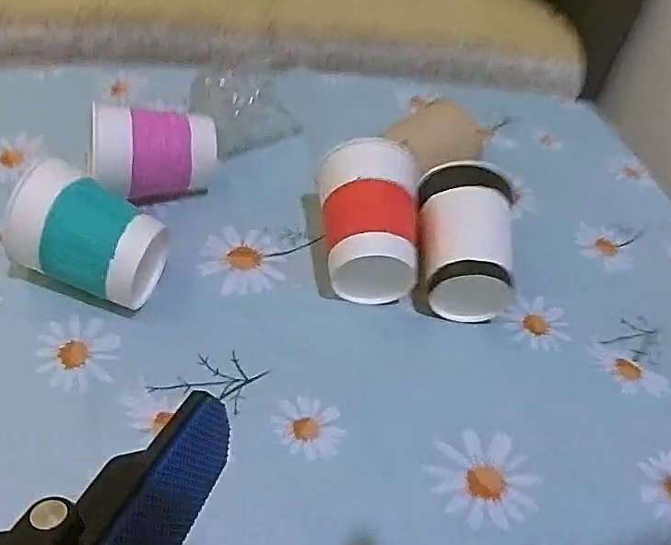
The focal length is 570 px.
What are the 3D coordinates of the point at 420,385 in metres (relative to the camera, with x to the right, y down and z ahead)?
(0.050, 0.068, 0.337)

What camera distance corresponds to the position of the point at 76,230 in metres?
0.30

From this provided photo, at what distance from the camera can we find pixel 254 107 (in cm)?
42.7

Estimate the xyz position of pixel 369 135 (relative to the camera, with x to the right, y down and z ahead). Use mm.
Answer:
(29, -126, 516)

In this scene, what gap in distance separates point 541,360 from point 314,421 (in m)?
0.16

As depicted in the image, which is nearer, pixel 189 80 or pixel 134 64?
pixel 189 80

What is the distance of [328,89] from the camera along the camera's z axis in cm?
55.9

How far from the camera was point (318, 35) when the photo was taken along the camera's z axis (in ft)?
2.68

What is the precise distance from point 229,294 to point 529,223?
10.20 inches

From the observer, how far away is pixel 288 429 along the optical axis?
305 mm

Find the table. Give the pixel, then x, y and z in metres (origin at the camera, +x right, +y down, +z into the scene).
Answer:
(549, 544), at (0.109, 0.151, 0.270)

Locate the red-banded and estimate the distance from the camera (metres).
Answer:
(367, 221), 0.347 metres

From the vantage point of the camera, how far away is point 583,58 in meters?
0.95

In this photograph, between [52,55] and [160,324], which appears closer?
[160,324]

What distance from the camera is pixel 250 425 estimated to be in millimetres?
302

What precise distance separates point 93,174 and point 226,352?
5.69 inches

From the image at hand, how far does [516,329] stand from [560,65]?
741mm

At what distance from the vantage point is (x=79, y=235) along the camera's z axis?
30.2cm

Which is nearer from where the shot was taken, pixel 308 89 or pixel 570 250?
pixel 570 250

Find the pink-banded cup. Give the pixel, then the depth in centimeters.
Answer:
(153, 154), 36.7 centimeters

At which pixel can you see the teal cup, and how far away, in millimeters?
(86, 244), 303 millimeters

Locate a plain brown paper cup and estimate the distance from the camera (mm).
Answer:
[439,131], 432 mm
